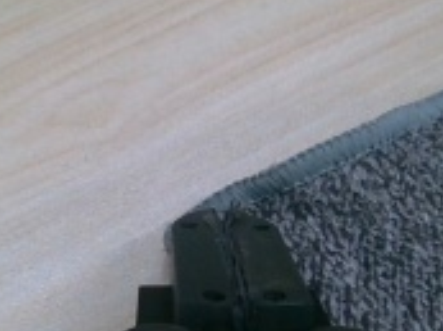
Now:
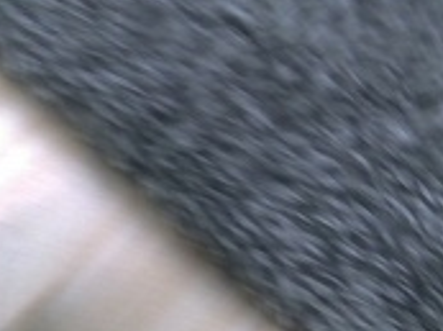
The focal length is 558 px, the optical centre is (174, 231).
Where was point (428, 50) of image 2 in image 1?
out of view
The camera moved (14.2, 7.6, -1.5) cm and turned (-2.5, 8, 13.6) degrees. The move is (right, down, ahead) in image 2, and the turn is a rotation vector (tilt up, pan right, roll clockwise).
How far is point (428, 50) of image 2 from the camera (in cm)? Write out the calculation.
Match in image 1: out of view, so can't triangulate
Depth: about 12.1 cm
